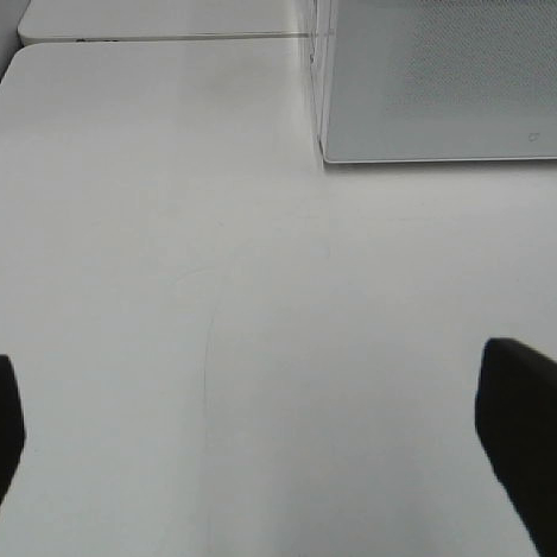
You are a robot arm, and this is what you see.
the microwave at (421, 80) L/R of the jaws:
right
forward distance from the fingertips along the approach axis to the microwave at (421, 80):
386 millimeters
